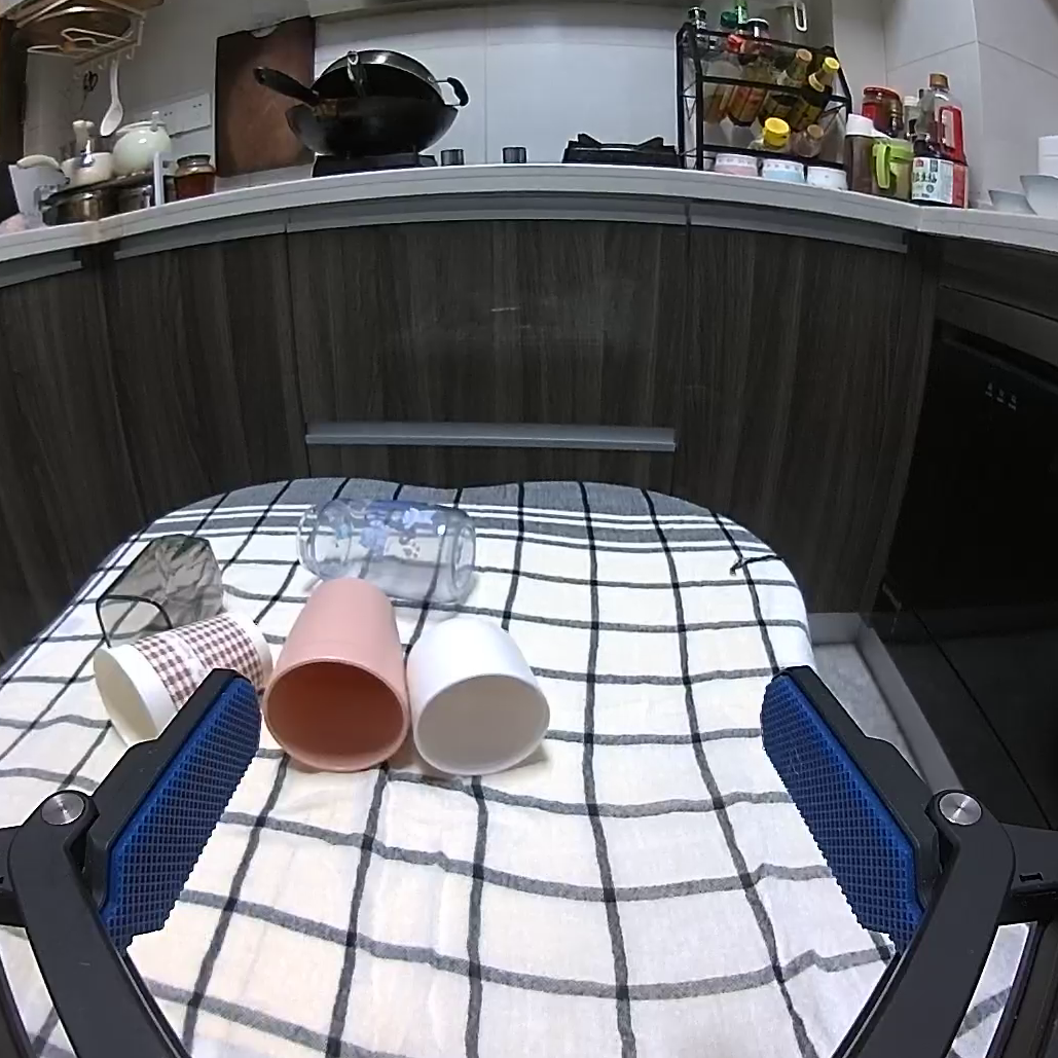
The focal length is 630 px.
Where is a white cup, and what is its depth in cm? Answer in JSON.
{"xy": [480, 715], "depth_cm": 29.3}
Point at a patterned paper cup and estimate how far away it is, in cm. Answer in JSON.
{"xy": [143, 678], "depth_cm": 27.2}
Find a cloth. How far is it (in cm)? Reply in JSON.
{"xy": [617, 928], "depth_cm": 21.9}
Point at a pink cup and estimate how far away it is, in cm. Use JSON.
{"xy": [337, 696], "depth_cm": 32.3}
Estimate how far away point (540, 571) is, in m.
0.493
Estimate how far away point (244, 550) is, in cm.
52.0
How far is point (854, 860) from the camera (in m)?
0.069
